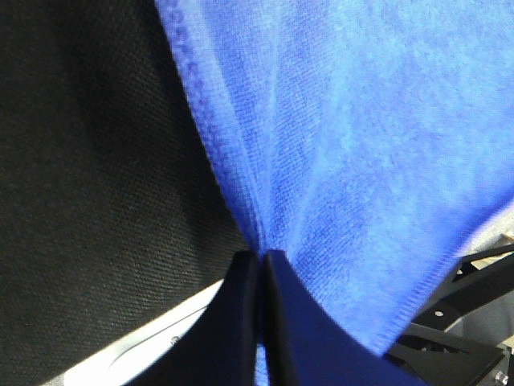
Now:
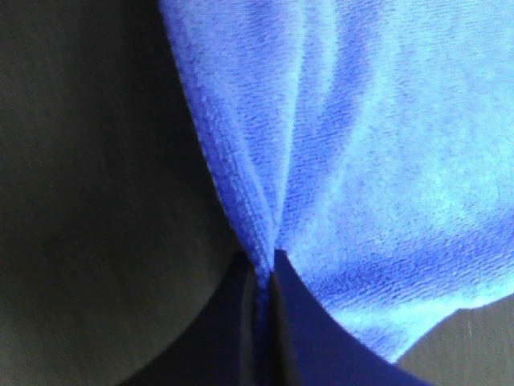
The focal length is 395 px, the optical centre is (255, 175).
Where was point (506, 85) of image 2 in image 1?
out of view
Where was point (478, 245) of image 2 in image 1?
out of view
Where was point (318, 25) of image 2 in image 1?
out of view
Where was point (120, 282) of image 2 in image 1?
out of view
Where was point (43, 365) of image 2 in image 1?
out of view
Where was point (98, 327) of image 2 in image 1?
out of view
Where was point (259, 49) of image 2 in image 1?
out of view
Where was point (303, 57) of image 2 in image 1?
out of view
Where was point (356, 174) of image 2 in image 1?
out of view
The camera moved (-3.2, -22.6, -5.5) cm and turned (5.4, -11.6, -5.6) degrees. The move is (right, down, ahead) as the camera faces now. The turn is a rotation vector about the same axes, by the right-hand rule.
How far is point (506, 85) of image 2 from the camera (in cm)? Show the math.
In image 1: out of view, so can't triangulate
Depth: about 15.7 cm
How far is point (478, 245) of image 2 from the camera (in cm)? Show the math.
In image 1: out of view, so can't triangulate
Depth: about 16.3 cm
